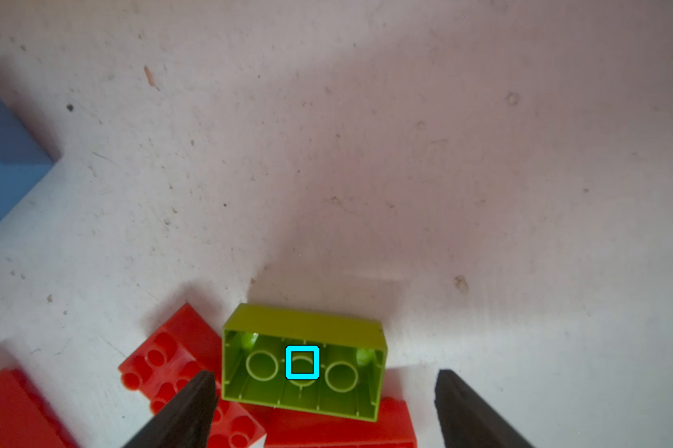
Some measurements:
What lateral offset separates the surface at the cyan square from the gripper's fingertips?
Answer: 0.7cm left
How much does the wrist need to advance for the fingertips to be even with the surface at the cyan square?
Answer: 1.7cm
